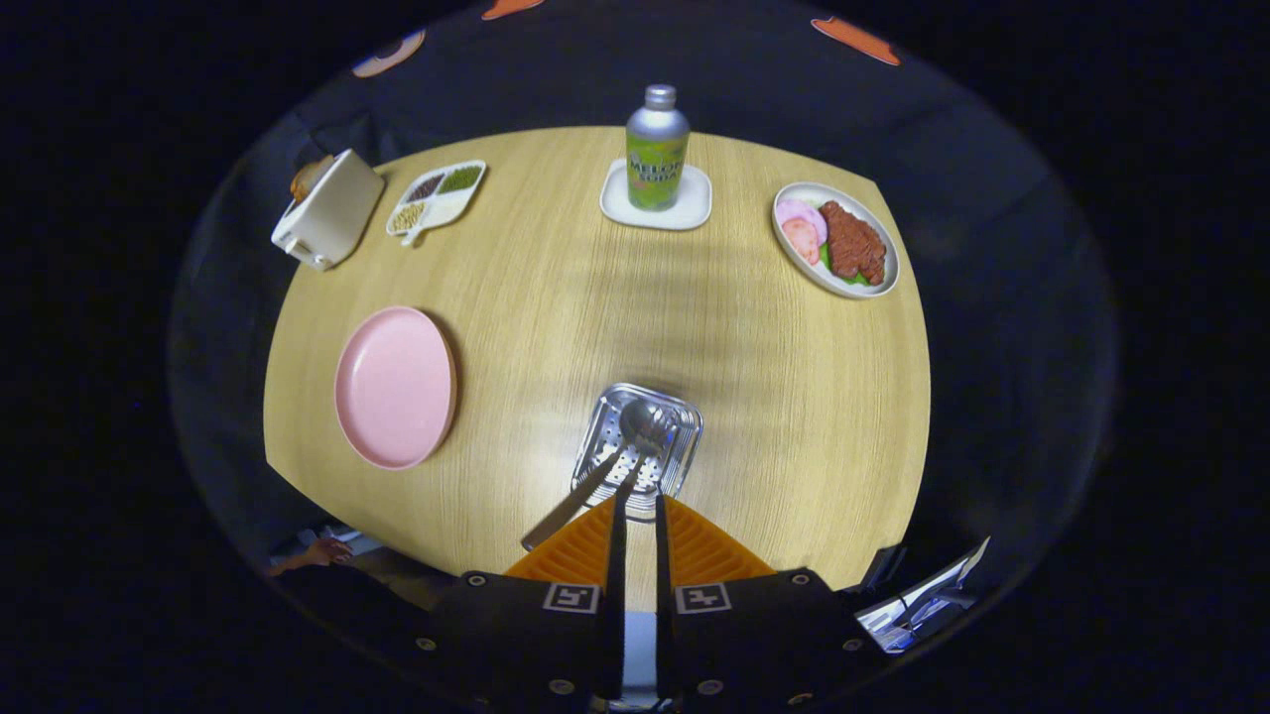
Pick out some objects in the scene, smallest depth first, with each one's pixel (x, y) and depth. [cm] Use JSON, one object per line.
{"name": "green bottle", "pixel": [658, 133], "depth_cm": 20.9}
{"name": "metal tray", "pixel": [665, 472], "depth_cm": 28.9}
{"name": "metal ladle", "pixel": [645, 425], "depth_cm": 29.1}
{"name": "pink plate", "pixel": [396, 386], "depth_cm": 30.3}
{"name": "white divided dish", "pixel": [440, 209], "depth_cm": 33.8}
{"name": "white divided dish", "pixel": [815, 193], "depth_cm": 33.9}
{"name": "white divided dish", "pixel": [693, 206], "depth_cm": 34.6}

